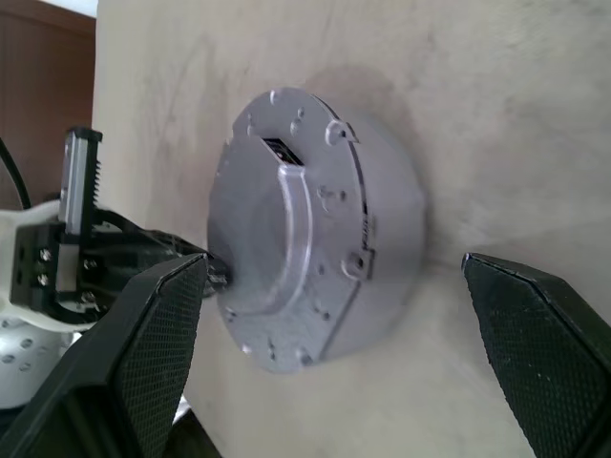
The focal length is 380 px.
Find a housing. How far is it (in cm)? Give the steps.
Position in the image: (315, 258)
Opposite edges: (316, 96), (316, 363)
Apparent span = 363 - 96 = 267 px
Physical span ~ 7.8 cm
Distance from the camera = focal length * physical span / apparent span = 380 * 7.8 / 267 = 11.1 cm
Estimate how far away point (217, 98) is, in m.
0.230
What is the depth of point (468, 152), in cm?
10.5
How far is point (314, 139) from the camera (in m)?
0.111
